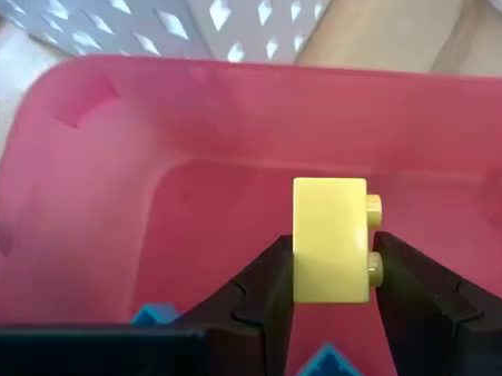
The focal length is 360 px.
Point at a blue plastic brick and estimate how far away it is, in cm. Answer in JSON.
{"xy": [325, 360], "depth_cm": 11.7}
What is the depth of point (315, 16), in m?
0.171
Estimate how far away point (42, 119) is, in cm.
10.6
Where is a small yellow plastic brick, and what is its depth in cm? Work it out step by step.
Location: (337, 213)
Endpoints: (336, 178), (336, 302)
Apparent span = 302 − 178 = 124 px
Actual span ≈ 3.1 cm
Distance = focal length × actual span / apparent span = 360 × 3.1 / 124 = 9.0 cm
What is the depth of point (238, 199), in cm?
15.9
